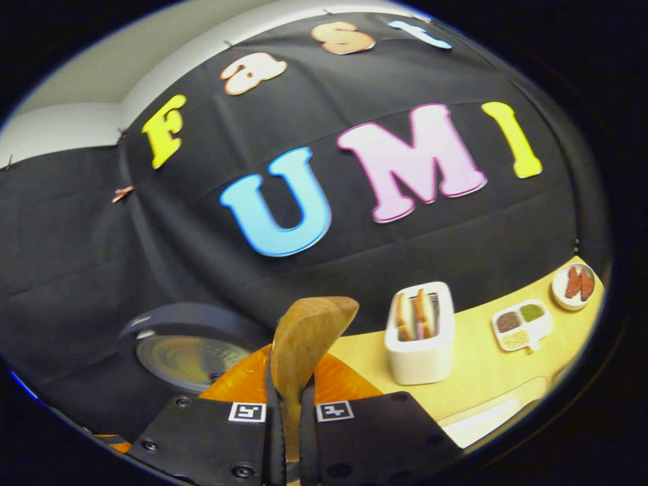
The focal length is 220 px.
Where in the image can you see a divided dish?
(519, 324)

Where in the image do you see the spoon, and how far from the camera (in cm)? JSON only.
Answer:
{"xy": [305, 337], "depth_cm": 8.6}

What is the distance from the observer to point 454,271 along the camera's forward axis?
0.565 metres

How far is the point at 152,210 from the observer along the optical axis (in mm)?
604

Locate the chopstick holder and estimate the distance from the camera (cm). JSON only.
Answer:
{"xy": [420, 337], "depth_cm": 32.9}

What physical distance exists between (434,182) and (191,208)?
75.9 centimetres

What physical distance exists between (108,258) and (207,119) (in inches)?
31.47

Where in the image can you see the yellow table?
[482,364]

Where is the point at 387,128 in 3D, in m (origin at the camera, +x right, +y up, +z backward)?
(0.187, 0.349, -0.495)

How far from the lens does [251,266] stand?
0.670 m

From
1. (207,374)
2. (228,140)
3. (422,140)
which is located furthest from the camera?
(228,140)

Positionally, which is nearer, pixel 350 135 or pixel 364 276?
pixel 350 135

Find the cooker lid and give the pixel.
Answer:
(188,354)

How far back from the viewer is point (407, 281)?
1.983 ft

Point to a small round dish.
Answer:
[575,283]

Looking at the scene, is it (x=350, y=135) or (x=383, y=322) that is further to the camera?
(x=383, y=322)

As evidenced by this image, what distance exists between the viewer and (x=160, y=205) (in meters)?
0.601

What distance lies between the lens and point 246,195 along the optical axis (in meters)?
0.606

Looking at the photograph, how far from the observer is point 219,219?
0.638 m

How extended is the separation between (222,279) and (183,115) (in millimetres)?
705

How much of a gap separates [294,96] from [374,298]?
0.737 m

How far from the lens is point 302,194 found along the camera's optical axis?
587mm

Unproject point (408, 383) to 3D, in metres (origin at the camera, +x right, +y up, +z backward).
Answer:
(0.197, -0.326, -0.339)
